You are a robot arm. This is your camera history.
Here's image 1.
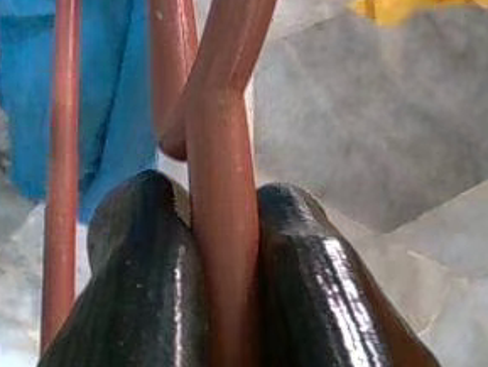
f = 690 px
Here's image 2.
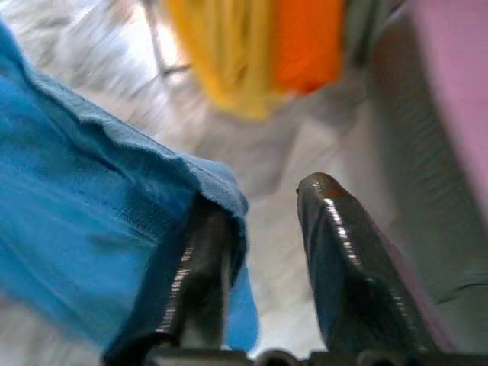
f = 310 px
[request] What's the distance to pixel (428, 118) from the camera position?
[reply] 49.8 cm.
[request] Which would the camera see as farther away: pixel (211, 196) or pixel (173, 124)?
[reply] My answer is pixel (173, 124).
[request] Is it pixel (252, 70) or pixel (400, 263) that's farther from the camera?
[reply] The farther one is pixel (252, 70).
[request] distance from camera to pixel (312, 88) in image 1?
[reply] Roughly 91.8 cm from the viewpoint.
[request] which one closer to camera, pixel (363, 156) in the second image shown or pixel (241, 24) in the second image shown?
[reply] Looks like pixel (241, 24) in the second image shown.
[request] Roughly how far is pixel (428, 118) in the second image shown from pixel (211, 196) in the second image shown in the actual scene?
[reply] My estimate is 53.1 cm.
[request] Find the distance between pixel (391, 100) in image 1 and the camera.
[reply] Pixel (391, 100) in image 1 sits about 94.1 cm away.
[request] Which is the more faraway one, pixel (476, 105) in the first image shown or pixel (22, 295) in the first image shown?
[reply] I think pixel (476, 105) in the first image shown.
